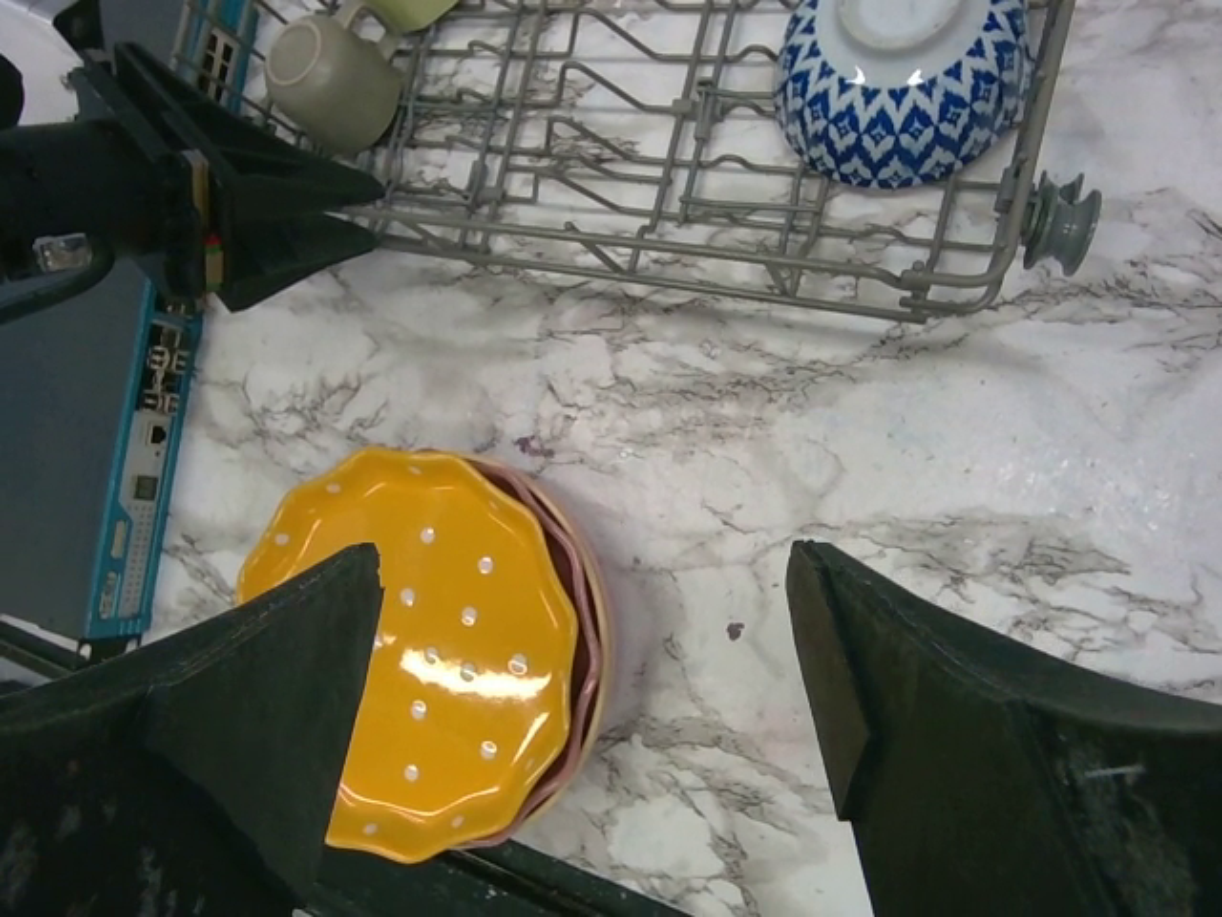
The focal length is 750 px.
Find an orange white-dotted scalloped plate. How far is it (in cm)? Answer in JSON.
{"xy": [461, 726], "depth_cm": 36.1}
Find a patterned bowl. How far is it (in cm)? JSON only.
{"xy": [898, 90], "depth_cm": 31.1}
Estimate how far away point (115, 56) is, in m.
0.326
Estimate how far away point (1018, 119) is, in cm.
33.8
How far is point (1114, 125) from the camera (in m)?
0.330
